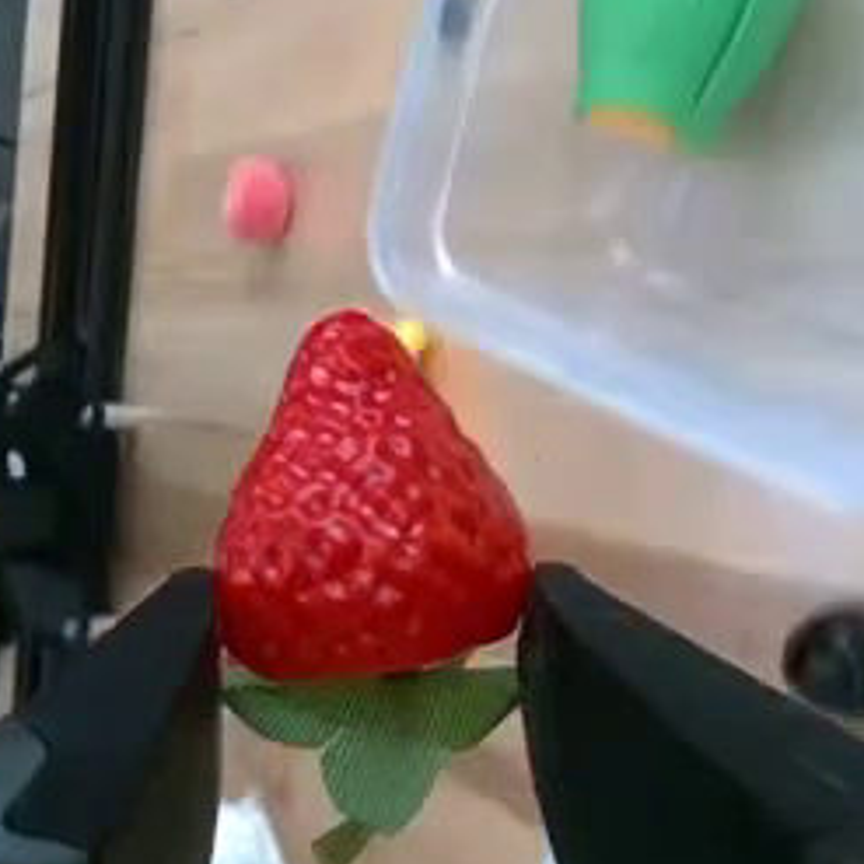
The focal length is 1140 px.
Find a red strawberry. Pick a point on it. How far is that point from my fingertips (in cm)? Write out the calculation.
Where the fingertips would meet: at (387, 613), depth ≈ 10.9 cm
Red strawberry: at (376, 536), depth ≈ 10.2 cm
Ahead = object depth - fingertip depth = 10.2 - 10.9 = -0.7 cm
Right of the fingertips ≈ -0.2 cm
Down from the fingertips ≈ -0.8 cm
Total distance = √(ahead² + right² + down²) = √((-0.7)² + (-0.2)² + (-0.8)²) = 1.1 cm
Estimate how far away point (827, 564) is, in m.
0.257
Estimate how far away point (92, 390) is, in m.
0.577
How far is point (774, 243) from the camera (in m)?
0.272
